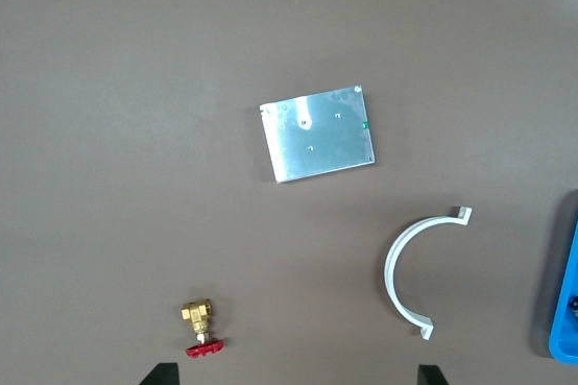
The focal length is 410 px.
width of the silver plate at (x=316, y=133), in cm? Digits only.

12.9

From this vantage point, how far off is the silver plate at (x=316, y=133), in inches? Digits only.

20.2

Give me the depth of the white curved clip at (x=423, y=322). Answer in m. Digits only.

0.581

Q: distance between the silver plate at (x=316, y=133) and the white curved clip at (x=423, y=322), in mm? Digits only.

305

